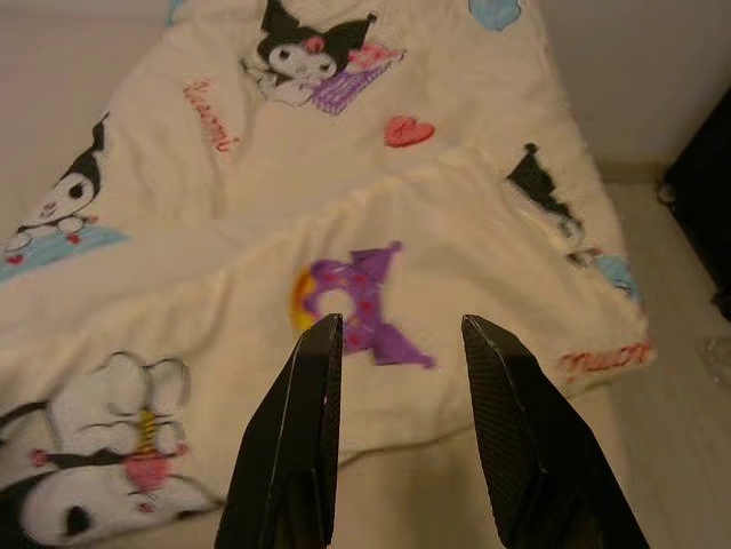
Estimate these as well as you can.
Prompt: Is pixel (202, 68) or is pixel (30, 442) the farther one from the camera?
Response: Of pixel (202, 68) and pixel (30, 442), the camera is farther from pixel (202, 68).

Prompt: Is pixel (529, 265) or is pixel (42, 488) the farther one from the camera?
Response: Of pixel (529, 265) and pixel (42, 488), the camera is farther from pixel (529, 265).

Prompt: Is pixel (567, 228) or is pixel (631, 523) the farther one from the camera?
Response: Of pixel (567, 228) and pixel (631, 523), the camera is farther from pixel (567, 228).

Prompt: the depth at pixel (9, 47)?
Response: The z-distance from the camera to pixel (9, 47) is 82.7 cm.

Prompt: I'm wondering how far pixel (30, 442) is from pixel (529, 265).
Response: A string stretched from pixel (529, 265) to pixel (30, 442) would measure 42.6 cm.

